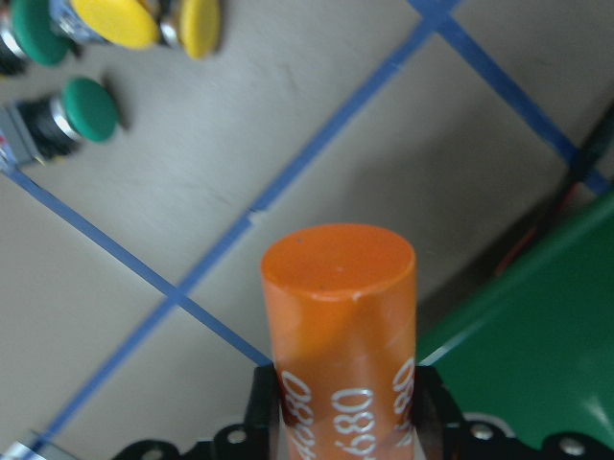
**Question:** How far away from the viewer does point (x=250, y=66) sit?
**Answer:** 10.1 inches.

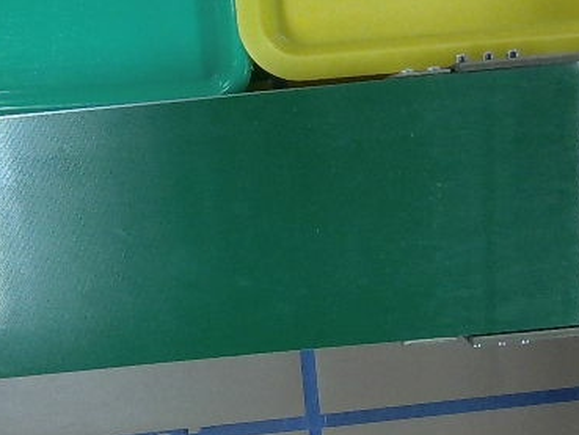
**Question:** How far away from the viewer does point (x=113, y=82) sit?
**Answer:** 18.7 inches.

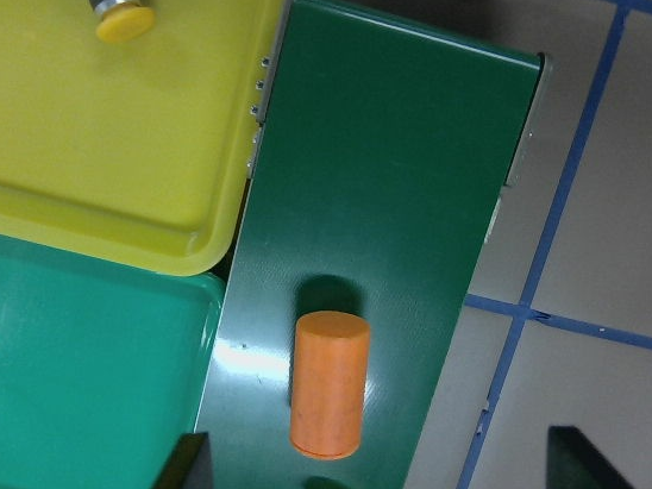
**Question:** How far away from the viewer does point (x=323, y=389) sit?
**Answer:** 13.3 inches.

